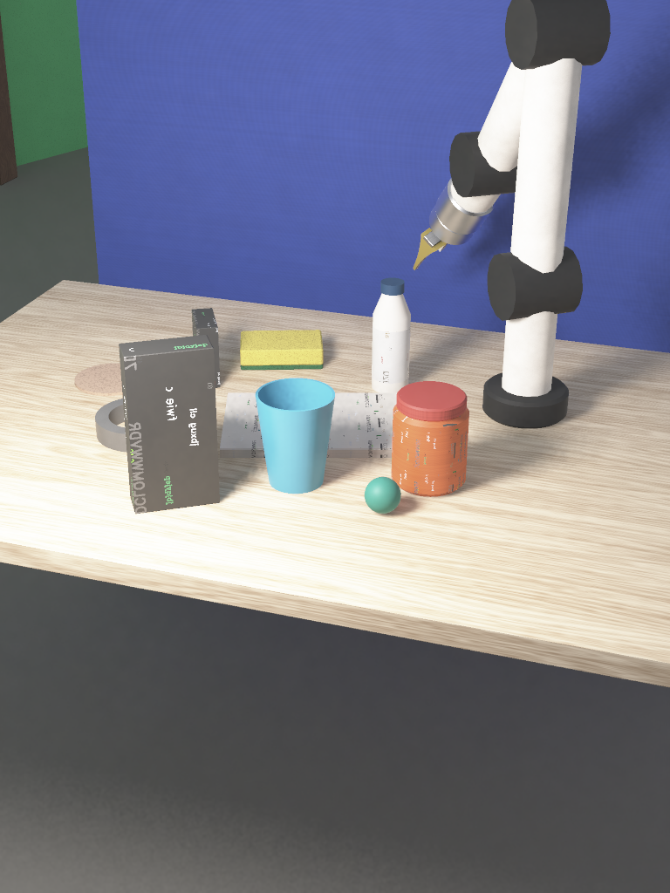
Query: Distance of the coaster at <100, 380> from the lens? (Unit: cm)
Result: around 174 centimetres
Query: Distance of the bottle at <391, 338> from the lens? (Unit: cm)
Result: around 168 centimetres
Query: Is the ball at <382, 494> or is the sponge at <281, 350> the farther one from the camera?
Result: the sponge
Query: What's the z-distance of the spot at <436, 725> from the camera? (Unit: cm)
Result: around 206 centimetres
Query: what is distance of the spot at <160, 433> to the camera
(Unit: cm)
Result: around 140 centimetres
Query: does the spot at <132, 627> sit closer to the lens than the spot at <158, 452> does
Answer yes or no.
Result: no
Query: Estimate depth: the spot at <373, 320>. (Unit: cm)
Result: around 169 centimetres
